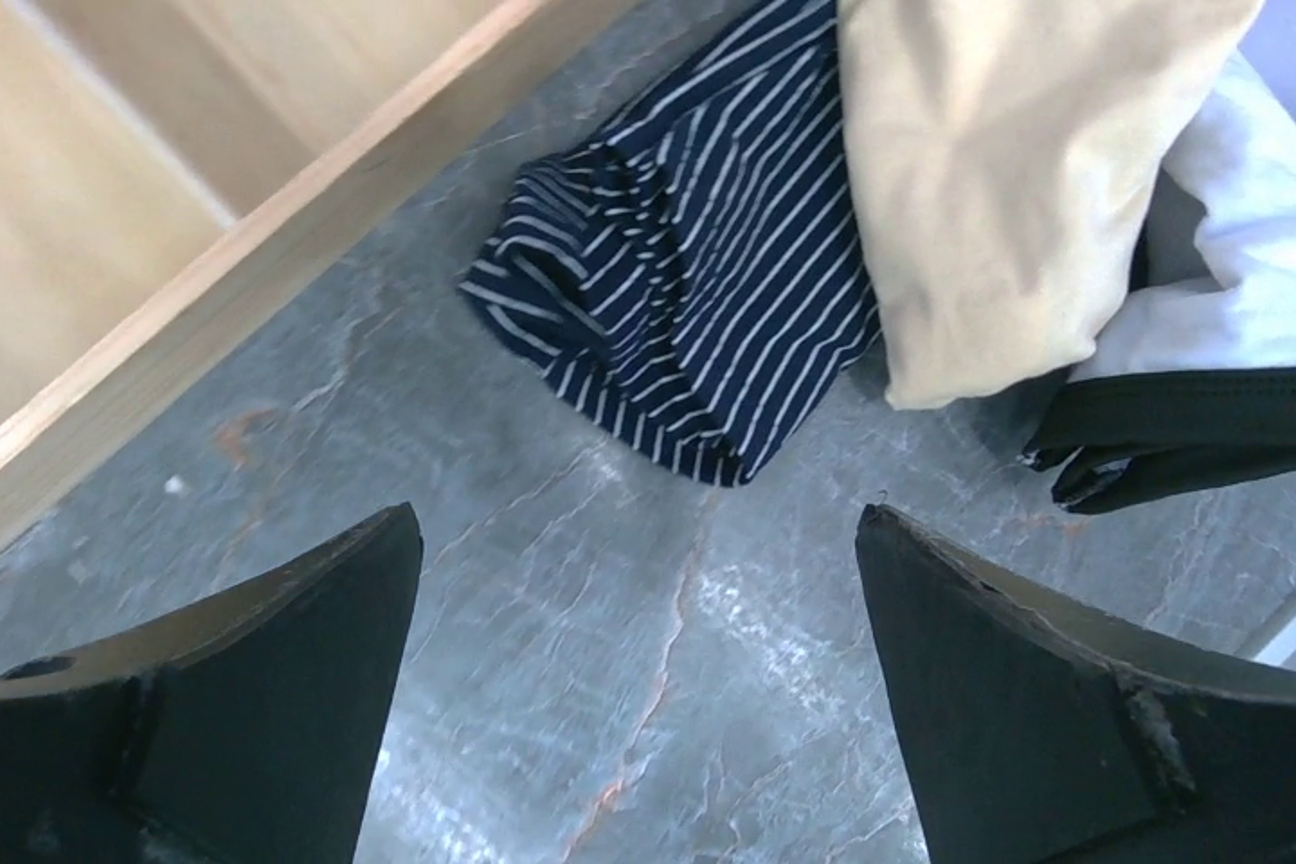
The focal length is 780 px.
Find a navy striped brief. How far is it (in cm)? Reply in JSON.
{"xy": [697, 270], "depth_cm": 19.3}
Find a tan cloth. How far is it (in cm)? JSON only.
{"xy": [1003, 180], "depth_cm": 19.6}
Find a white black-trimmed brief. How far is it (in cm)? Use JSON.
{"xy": [1271, 252], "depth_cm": 18.5}
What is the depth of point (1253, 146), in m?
0.195
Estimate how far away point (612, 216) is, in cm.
18.9
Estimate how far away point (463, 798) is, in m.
0.223
